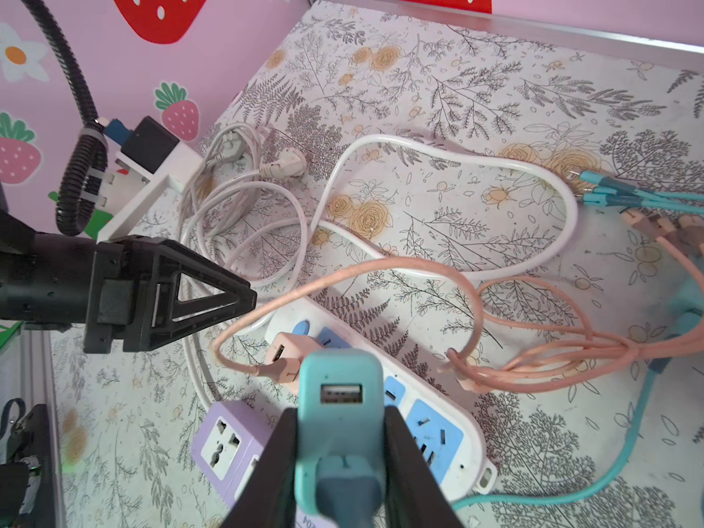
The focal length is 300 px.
From the viewpoint of this photo, the white power strip near (440, 439) is 0.19 meters away.
The distance between the lens and the teal plug near (338, 365) is 0.09 meters.
Looking through the camera, the surface at (455, 423) is about 0.19 meters away.
The surface at (420, 47) sits 0.36 meters from the camera.
